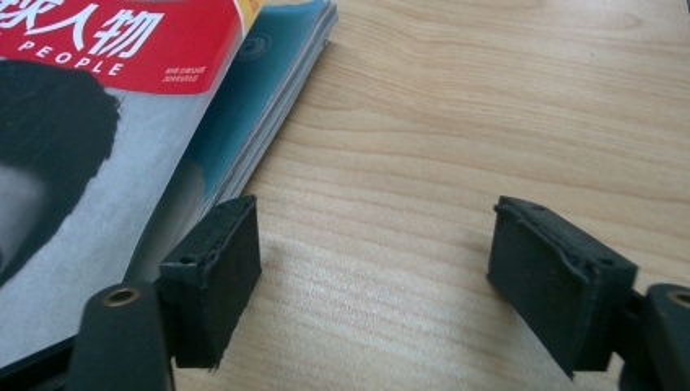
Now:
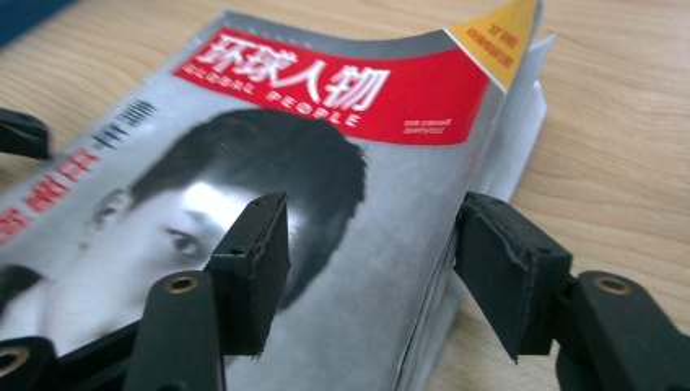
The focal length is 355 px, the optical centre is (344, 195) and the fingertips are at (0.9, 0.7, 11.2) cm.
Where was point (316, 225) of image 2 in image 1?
[49, 186]
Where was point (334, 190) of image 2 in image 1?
[81, 148]
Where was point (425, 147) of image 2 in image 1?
[178, 96]
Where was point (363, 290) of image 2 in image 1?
[90, 256]
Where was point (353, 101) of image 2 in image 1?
[121, 48]
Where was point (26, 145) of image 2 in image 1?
out of view
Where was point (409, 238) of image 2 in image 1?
[144, 195]
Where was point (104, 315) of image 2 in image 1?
out of view
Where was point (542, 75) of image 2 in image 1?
[338, 11]
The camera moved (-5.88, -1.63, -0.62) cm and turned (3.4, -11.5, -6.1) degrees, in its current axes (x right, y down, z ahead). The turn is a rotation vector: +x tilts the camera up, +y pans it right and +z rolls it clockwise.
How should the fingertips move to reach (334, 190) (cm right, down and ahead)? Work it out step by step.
Match in image 1: (81, 148)
Lens distortion: small
With the camera's turn undone = (81, 148) rotated by (-3.4, 11.5, 6.1) degrees = (184, 153)
Parallax in x = 184 - 334 = -150 px
Pixels from centre = 184 - 344 = -160 px
Depth = (focal length * move right - pixels from centre * move ahead) / parallax = (355 * (-5.88) - (-160) * (-0.62)) / (-150) = (-2087.4 - 99.2) / (-150) = -2186.6 / (-150) = 14.6 cm
Right of the camera = (x - centre x) * depth / focal length = (334 - 344) * 14.6 / 355 = -0.4 cm
Down from the camera = (y - centre y) * depth / focal length = (190 - 195) * 14.6 / 355 = -0.2 cm
From the fingertips = (right, down, depth) - fingertips = (-0.4, -0.2, 14.6) - (0.9, 0.7, 11.2) = (-1.3, -0.9, 3.4) cm
Between the fingers? no
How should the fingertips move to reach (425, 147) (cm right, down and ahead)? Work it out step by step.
Match in image 1: (178, 96)
Lens distortion: small
With the camera's turn undone = (178, 96) rotated by (-3.4, 11.5, 6.1) degrees = (269, 112)
Parallax in x = 269 - 425 = -156 px
Pixels from centre = 269 - 344 = -75 px
Depth = (focal length * move right - pixels from centre * move ahead) / parallax = (355 * (-5.88) - (-75) * (-0.62)) / (-156) = (-2087.4 - 46.5) / (-156) = -2133.9 / (-156) = 13.7 cm
Right of the camera = (x - centre x) * depth / focal length = (425 - 344) * 13.7 / 355 = 3.1 cm
Down from the camera = (y - centre y) * depth / focal length = (147 - 195) * 13.7 / 355 = -1.9 cm
From the fingertips = (right, down, depth) - fingertips = (3.1, -1.9, 13.7) - (0.9, 0.7, 11.2) = (2.2, -2.6, 2.5) cm
Between the fingers? no
